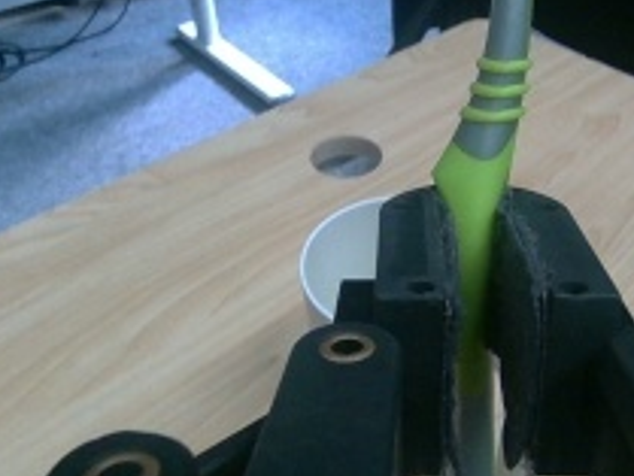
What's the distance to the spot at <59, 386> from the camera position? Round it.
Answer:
34 centimetres
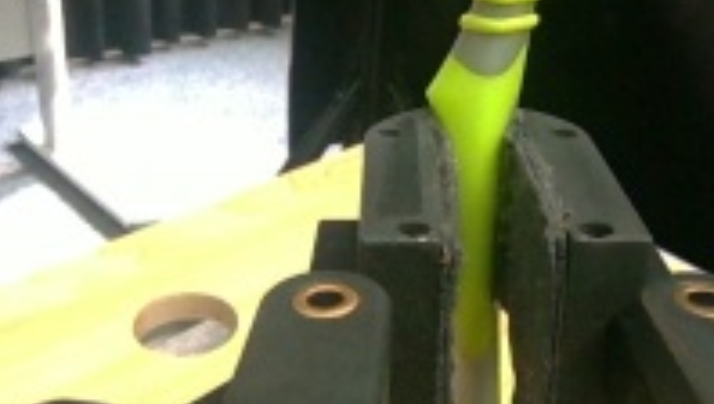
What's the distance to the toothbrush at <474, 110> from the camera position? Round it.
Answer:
10 centimetres
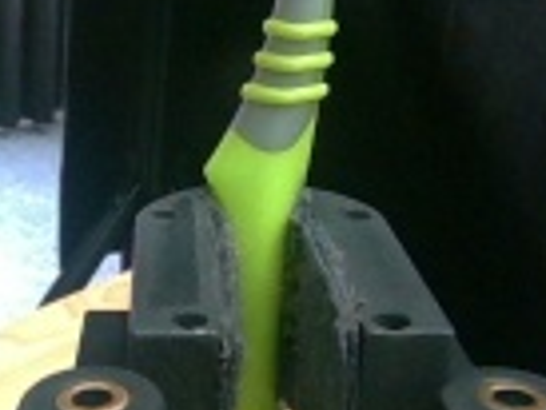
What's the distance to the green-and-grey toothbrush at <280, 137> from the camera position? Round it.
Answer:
10 centimetres
